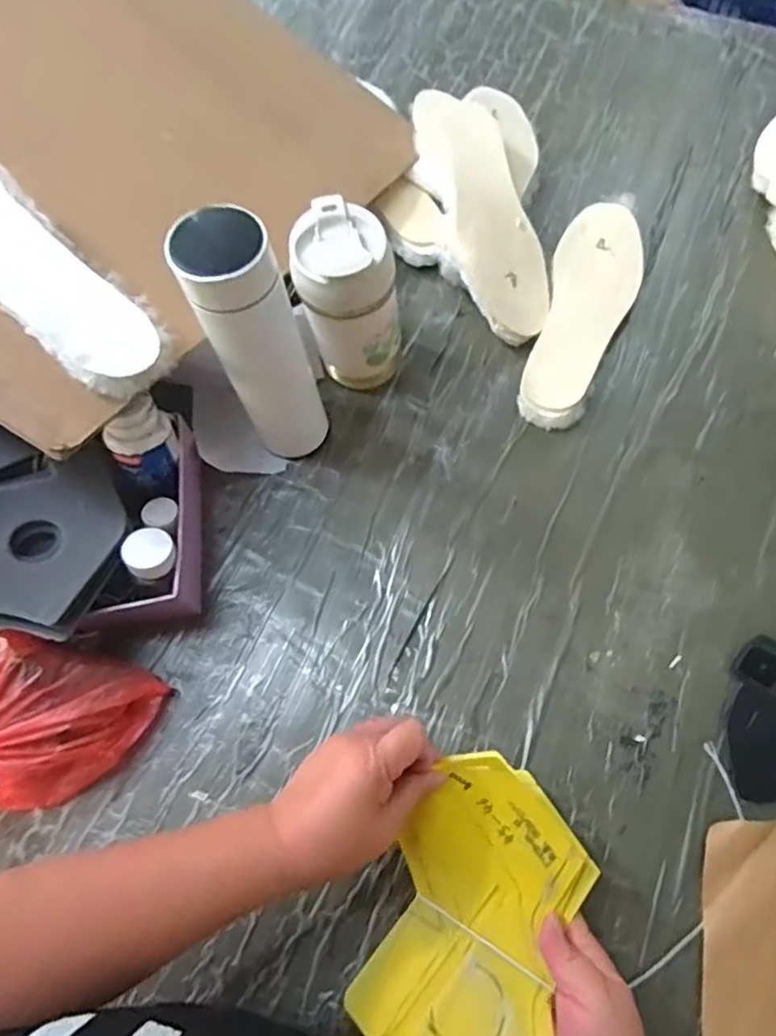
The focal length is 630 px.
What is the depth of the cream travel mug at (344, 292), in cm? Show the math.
Opposite edges: (338, 194), (355, 391)
Actual size ≈ 17.8 cm
Size in the image = sqrt((355 - 338)^2 + (391 - 194)^2) = 198 px
Depth = focal length * actual size / size in the image = 630 * 17.8 / 198 = 56.6 cm
